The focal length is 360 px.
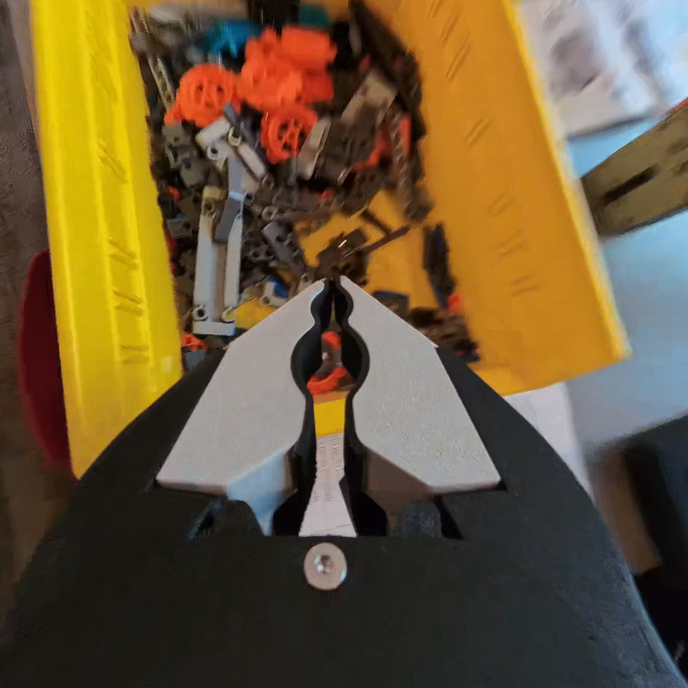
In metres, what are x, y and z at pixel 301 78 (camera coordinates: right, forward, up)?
(-0.027, 0.214, 0.169)

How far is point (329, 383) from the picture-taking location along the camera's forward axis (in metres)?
0.221

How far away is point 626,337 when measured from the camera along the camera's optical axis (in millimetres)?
274

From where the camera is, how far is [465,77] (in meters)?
0.199

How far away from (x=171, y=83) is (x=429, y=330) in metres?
0.233

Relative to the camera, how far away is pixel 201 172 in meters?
0.209

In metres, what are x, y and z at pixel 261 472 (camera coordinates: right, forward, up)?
(-0.015, 0.069, -0.023)

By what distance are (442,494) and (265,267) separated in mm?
191

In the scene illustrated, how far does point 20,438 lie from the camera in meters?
0.818

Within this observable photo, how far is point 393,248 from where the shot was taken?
25.0cm

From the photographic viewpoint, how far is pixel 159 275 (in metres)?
0.198

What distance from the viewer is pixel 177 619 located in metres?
0.048

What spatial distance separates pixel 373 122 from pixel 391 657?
253 millimetres

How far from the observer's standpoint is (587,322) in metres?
0.165

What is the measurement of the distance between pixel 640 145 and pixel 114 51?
1.099ft

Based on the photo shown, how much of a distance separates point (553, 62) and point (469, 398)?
0.342 metres

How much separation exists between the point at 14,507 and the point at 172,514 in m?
1.067

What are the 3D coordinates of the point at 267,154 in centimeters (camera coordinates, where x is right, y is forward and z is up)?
(-4.9, 22.0, 12.2)
